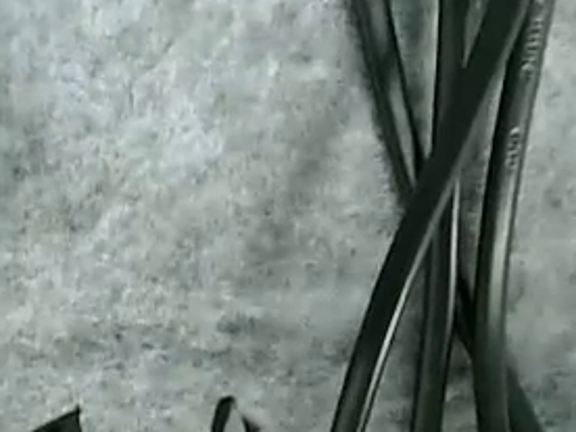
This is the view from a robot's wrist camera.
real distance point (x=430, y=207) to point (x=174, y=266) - 1.7 in.
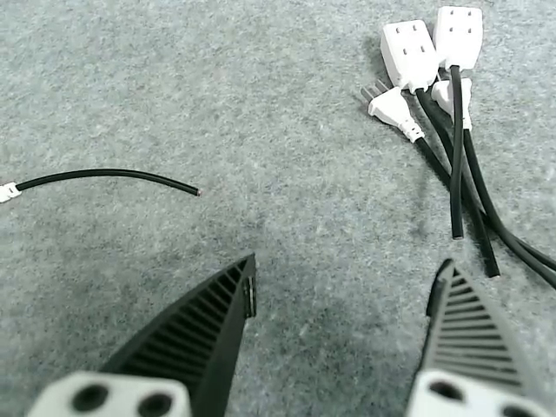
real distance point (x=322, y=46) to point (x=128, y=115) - 6.2 in.
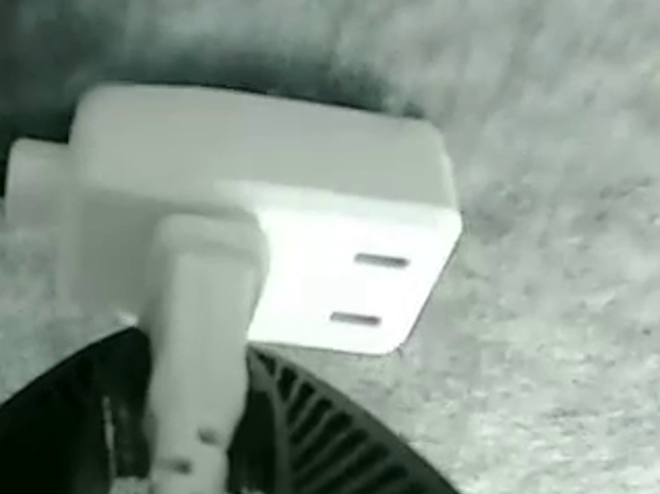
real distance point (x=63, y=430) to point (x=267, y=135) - 1.9 in.
